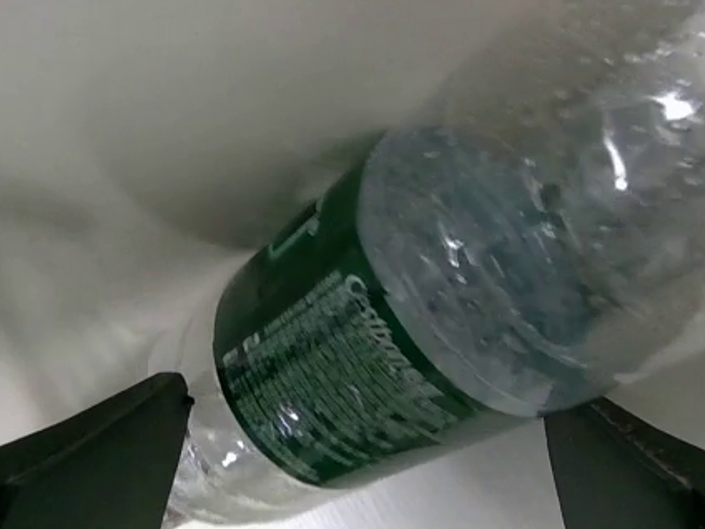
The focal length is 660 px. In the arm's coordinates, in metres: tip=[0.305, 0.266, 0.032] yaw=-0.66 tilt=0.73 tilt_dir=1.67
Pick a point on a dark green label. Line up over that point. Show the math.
Dark green label: at (361, 398)
Spot straight below the gripper: (364, 390)
Offset right in the picture ≈ 0.014 m
Offset up in the picture ≈ 0.012 m
Picture right, in the arm's axes = (cos(yaw), sin(yaw)) = (cos(-0.66), sin(-0.66)) = (0.790, -0.613)
Picture up, in the arm's axes = (-sin(yaw), cos(yaw)) = (0.613, 0.790)
Move = offset right · picture right + offset up · picture up = 0.014 · (0.790, -0.613) + 0.012 · (0.613, 0.790) = (0.018, 0.001) m
New position = tip + move = (0.305, 0.266) + (0.018, 0.001) = (0.323, 0.267) m
Length of the move = √(0.018² + 0.001²) = 0.018 m
Lined up already (within 0.02 m)? 0.018 < 0.02, so yes
